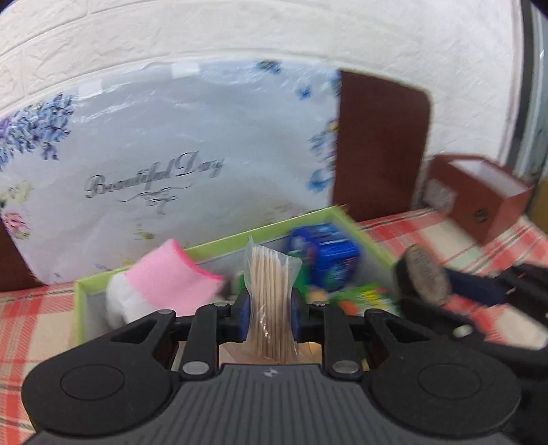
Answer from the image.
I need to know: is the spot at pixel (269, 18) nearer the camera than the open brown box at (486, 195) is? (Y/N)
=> Y
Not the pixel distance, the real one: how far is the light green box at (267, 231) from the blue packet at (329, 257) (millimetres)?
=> Just about 66 mm.
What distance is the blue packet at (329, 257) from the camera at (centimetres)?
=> The depth is 22.4 cm.
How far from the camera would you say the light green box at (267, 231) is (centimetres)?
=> Roughly 25.1 cm.
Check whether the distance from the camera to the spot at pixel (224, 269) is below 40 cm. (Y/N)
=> Y
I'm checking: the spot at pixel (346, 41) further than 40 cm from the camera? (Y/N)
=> N
